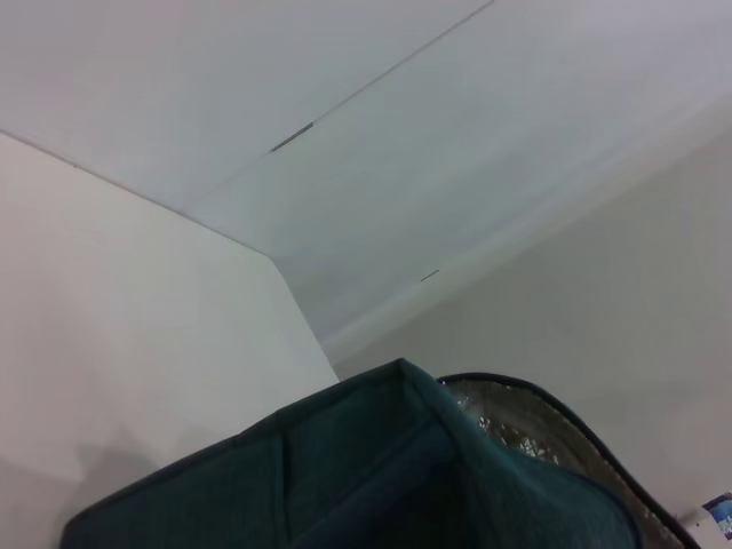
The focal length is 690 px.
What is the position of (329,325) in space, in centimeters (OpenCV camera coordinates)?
(-5.4, 8.8, 129.4)

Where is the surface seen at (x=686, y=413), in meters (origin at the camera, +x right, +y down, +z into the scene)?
(0.735, 0.303, 1.578)

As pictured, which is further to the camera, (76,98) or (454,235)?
(454,235)

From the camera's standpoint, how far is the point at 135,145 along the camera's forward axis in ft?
1.652

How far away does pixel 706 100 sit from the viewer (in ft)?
3.966

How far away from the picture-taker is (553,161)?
1069mm

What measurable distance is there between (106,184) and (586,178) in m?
0.981

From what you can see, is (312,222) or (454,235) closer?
(312,222)

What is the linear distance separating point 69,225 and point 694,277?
58.45 inches

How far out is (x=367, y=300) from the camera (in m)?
1.269

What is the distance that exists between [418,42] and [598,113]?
489 mm

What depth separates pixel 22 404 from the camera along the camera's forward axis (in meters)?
0.313

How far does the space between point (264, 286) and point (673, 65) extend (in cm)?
63.1

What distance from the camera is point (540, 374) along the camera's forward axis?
64.68 inches

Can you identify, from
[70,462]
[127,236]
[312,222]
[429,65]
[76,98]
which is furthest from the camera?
[312,222]

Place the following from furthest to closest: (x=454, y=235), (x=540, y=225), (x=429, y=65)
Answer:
(x=540, y=225), (x=454, y=235), (x=429, y=65)

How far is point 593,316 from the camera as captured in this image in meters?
1.628

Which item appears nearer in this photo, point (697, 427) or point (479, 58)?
point (479, 58)

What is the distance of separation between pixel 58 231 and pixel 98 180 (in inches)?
3.97

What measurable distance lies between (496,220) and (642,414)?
0.686 m

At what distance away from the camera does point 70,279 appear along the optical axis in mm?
406

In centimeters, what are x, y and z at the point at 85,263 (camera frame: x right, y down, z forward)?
(-16.9, -0.9, 43.2)

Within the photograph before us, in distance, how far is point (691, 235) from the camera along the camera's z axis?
1.596m
